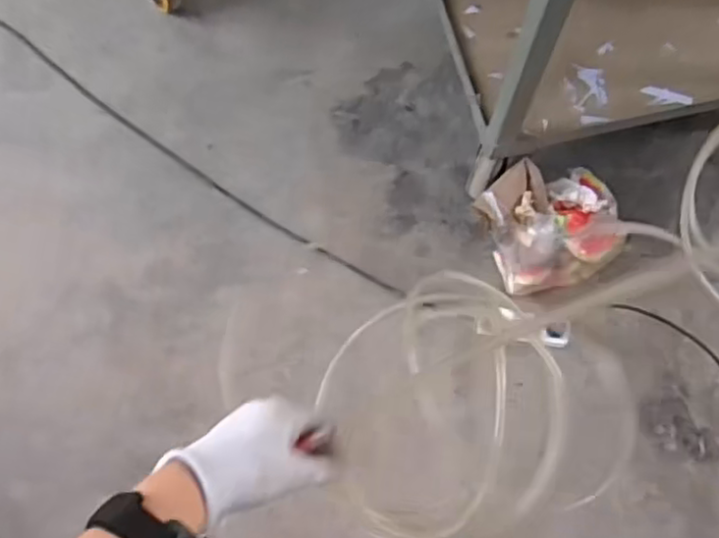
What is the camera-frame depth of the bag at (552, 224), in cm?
132.2
